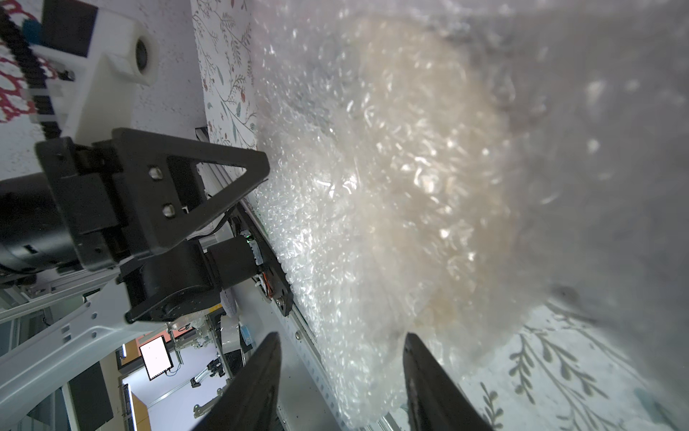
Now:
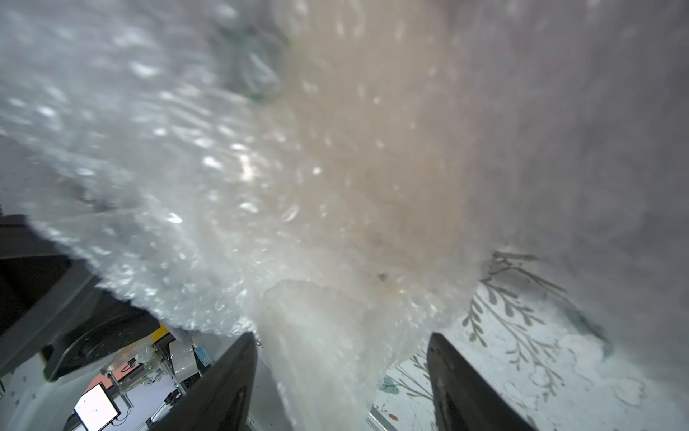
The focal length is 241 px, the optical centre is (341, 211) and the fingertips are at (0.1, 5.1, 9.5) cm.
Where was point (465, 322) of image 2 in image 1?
[513, 372]
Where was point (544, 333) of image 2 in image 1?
[606, 408]
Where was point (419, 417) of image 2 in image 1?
out of view
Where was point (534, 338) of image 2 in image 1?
[593, 411]
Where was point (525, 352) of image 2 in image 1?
[580, 423]
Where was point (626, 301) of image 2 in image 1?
out of view
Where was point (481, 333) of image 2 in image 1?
[530, 388]
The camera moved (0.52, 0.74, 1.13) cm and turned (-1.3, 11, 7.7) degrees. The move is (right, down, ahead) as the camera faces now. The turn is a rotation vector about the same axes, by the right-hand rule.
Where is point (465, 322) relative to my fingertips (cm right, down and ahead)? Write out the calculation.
Match in image 1: (513, 372)
Lens distortion: small
Corrected for the turn = (513, 372) rotated by (1.3, -11, -7.7) degrees = (466, 329)
Shift in y = 329 - 322 = 7 px, too small to triangulate
Estimated depth ≈ 12.1 cm
Right of the camera ≈ 6.2 cm
Down from the camera ≈ 5.2 cm
Offset = (right, down, depth) - fingertips = (6.2, 5.2, 12.1) - (0.1, 5.1, 9.5) = (6.1, 0.1, 2.6) cm
Between the fingers? no
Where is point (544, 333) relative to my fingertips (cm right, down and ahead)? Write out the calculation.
Match in image 1: (606, 408)
Lens distortion: small
Corrected for the turn = (606, 408) rotated by (1.3, -11, -7.7) degrees = (536, 340)
Shift in x = 536 - 544 = -8 px, too small to triangulate
Estimated depth ≈ 10.1 cm
Right of the camera ≈ 8.5 cm
Down from the camera ≈ 4.8 cm
Offset = (right, down, depth) - fingertips = (8.5, 4.8, 10.1) - (0.1, 5.1, 9.5) = (8.4, -0.3, 0.6) cm
Between the fingers? no
